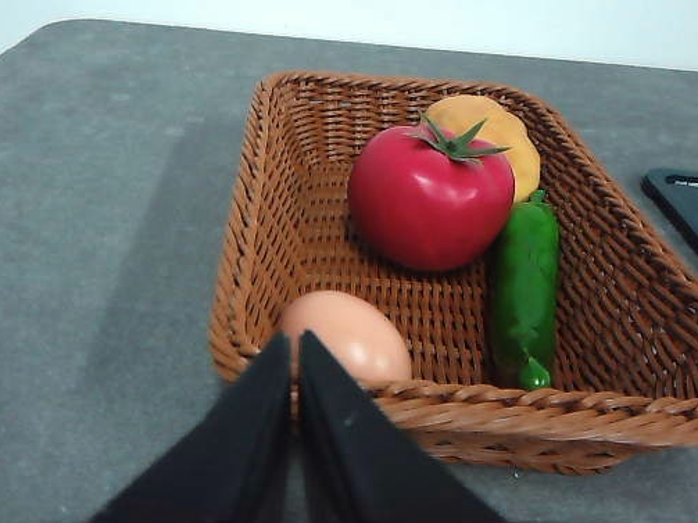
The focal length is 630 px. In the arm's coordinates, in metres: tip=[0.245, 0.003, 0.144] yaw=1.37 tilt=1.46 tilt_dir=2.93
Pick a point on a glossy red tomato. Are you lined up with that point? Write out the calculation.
Glossy red tomato: pixel (432, 199)
Spot straight below the gripper: below the image
Gap right in the image ≈ 0.066 m
Gap up in the image ≈ 0.167 m
Image right, in the arm's axes = (cos(yaw), sin(yaw)) = (cos(1.37), sin(1.37)) = (0.199, 0.980)
Image up, in the arm's axes = (-sin(yaw), cos(yaw)) = (-0.980, 0.199)
Move = gap right · image right + gap up · image up = 0.066 · (0.199, 0.980) + 0.167 · (-0.980, 0.199) = (-0.151, 0.098) m
New position = tip + move = (0.245, 0.003) + (-0.151, 0.098) = (0.094, 0.101) m
Length of the move = √((-0.151)² + 0.098²) = 0.180 m
Lined up (within 0.02 m)? 0.180 ≥ 0.02, so no
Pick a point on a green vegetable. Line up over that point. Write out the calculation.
Green vegetable: pixel (526, 282)
Spot straight below the gripper: below the image
Gap right in the image ≈ 0.112 m
Gap up in the image ≈ 0.148 m
Image right, in the arm's axes = (cos(yaw), sin(yaw)) = (cos(1.37), sin(1.37)) = (0.199, 0.980)
Image up, in the arm's axes = (-sin(yaw), cos(yaw)) = (-0.980, 0.199)
Move = gap right · image right + gap up · image up = 0.112 · (0.199, 0.980) + 0.148 · (-0.980, 0.199) = (-0.123, 0.139) m
New position = tip + move = (0.245, 0.003) + (-0.123, 0.139) = (0.122, 0.142) m
Length of the move = √((-0.123)² + 0.139²) = 0.186 m
Lined up already (within 0.02 m)? 0.186 ≥ 0.02, so no
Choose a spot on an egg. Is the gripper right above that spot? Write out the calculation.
Egg: pixel (347, 335)
Spot straight below the gripper: below the image
Gap right in the image ≈ 0.023 m
Gap up in the image ≈ 0.092 m
Image right, in the arm's axes = (cos(yaw), sin(yaw)) = (cos(1.37), sin(1.37)) = (0.199, 0.980)
Image up, in the arm's axes = (-sin(yaw), cos(yaw)) = (-0.980, 0.199)
Move = gap right · image right + gap up · image up = 0.023 · (0.199, 0.980) + 0.092 · (-0.980, 0.199) = (-0.086, 0.041) m
New position = tip + move = (0.245, 0.003) + (-0.086, 0.041) = (0.159, 0.044) m
Length of the move = √((-0.086)² + 0.041²) = 0.095 m
Lined up (within 0.02 m)? 0.095 ≥ 0.02, so no
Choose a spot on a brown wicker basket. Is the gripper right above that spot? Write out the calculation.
Brown wicker basket: pixel (257, 214)
Spot straight below the gripper: below the image
Gap right in the image ≈ -0.015 m
Gap up in the image ≈ 0.152 m
Image right, in the arm's axes = (cos(yaw), sin(yaw)) = (cos(1.37), sin(1.37)) = (0.199, 0.980)
Image up, in the arm's axes = (-sin(yaw), cos(yaw)) = (-0.980, 0.199)
Move = gap right · image right + gap up · image up = -0.015 · (0.199, 0.980) + 0.152 · (-0.980, 0.199) = (-0.152, 0.016) m
New position = tip + move = (0.245, 0.003) + (-0.152, 0.016) = (0.093, 0.019) m
Length of the move = √((-0.152)² + 0.016²) = 0.153 m
Lined up (within 0.02 m)? 0.153 ≥ 0.02, so no
